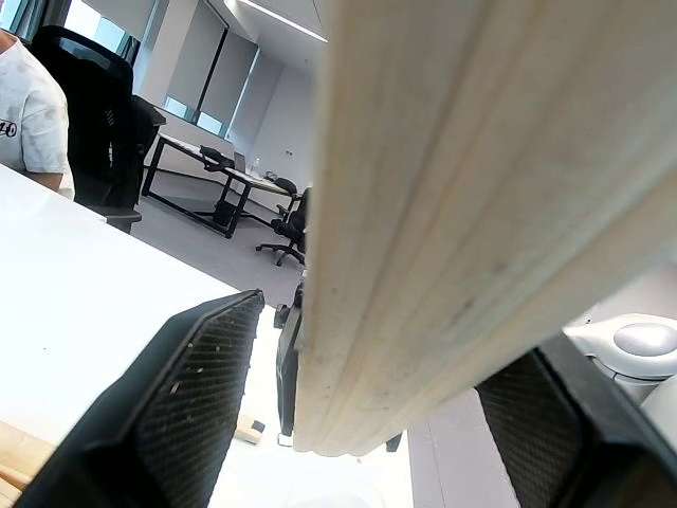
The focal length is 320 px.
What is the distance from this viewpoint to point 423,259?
44 millimetres

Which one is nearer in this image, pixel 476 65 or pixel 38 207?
pixel 476 65

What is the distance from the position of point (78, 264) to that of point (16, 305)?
15.4 cm

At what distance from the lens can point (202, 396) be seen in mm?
65

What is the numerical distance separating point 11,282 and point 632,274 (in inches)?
23.87

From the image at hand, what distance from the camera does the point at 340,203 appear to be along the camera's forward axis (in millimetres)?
40

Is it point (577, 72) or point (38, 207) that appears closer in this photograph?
point (577, 72)

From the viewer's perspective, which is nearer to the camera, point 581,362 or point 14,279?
point 581,362

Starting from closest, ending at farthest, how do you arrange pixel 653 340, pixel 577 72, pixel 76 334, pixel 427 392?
pixel 577 72 < pixel 427 392 < pixel 653 340 < pixel 76 334

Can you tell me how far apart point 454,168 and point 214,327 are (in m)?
0.058

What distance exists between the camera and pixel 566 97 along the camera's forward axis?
3.1cm

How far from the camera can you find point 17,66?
76.0 cm

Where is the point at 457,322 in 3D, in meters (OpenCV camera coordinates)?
(0.018, 0.008, 0.053)

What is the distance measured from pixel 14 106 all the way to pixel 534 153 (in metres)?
1.194

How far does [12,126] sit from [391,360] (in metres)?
1.179

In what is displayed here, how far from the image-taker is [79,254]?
0.550 meters

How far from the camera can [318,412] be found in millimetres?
94

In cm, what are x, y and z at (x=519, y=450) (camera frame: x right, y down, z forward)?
(3.4, 3.5, 6.4)

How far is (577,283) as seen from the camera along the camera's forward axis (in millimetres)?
45

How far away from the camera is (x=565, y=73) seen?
30 millimetres

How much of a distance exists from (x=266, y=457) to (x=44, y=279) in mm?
398

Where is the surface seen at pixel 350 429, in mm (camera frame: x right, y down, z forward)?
(0, 48, 101)

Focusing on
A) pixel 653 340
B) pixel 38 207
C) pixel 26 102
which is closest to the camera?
pixel 653 340
